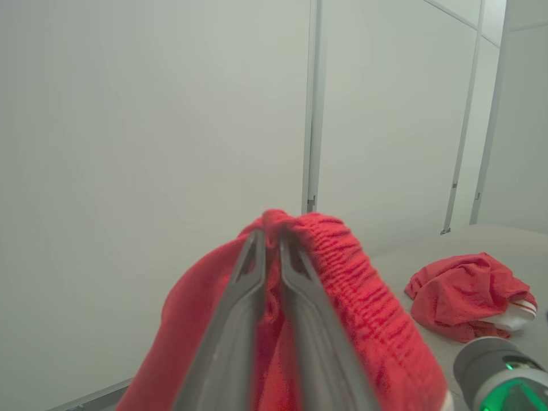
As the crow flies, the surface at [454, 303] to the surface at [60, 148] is 77.2 cm.
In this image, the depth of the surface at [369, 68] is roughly 96.9 cm.
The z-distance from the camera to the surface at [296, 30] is 77.7 cm.
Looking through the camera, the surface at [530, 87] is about 116.5 cm away.
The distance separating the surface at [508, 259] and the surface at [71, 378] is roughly 120.4 cm.
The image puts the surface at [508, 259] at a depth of 77.5 cm.
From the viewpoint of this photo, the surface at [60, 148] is 54.0 cm away.
